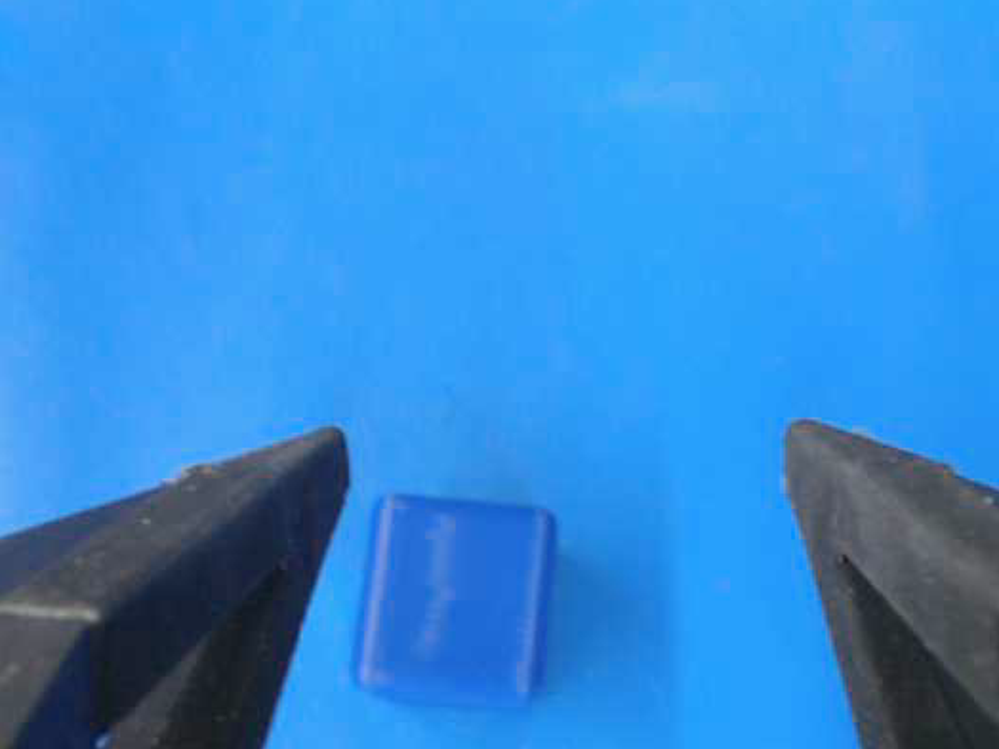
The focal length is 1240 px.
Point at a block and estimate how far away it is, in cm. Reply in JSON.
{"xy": [456, 599], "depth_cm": 25.8}
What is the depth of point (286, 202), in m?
0.318
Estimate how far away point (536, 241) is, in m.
0.319
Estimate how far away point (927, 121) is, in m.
0.331
